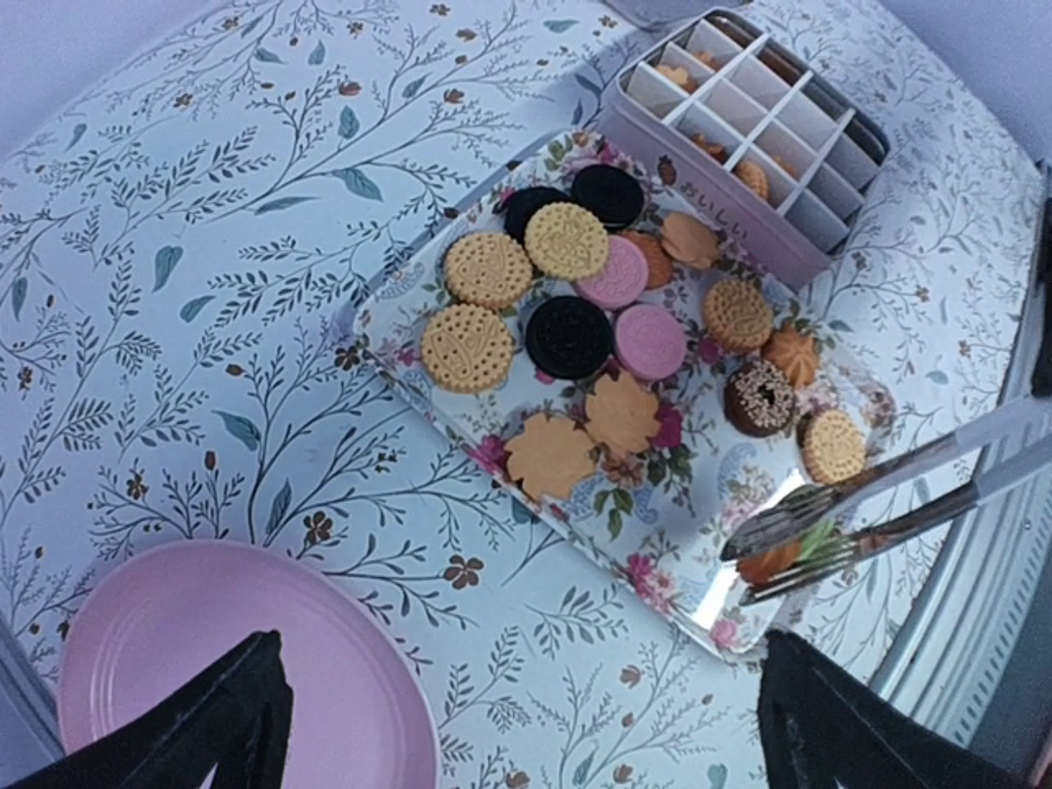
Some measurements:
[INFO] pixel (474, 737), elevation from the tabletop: 0.0 cm
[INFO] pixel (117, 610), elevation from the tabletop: 2.0 cm
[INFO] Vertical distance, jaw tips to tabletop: 17.9 cm
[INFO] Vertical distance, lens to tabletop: 28.3 cm
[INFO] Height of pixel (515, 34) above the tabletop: 0.0 cm
